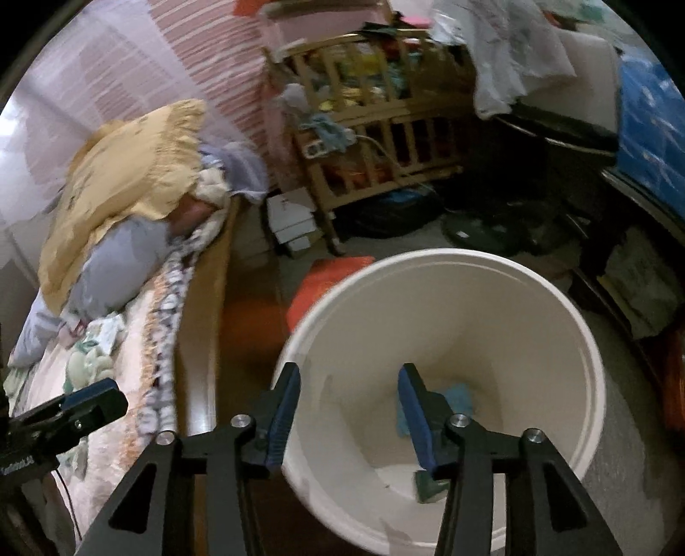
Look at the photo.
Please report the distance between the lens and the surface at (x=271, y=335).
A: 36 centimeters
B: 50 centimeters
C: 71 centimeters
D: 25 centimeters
B

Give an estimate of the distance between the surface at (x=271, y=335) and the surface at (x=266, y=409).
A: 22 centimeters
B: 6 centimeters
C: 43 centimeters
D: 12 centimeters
C

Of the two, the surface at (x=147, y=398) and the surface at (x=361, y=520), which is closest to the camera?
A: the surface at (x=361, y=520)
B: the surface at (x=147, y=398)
A

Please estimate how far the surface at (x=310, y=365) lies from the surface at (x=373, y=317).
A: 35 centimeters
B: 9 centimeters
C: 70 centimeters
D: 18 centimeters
B

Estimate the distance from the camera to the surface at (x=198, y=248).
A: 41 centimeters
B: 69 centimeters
A

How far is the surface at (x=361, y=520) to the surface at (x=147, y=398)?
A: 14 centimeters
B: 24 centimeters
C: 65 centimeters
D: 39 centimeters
B

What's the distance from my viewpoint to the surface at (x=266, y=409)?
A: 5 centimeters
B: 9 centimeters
B

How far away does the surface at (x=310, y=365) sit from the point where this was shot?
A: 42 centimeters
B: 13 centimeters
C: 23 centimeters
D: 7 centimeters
C

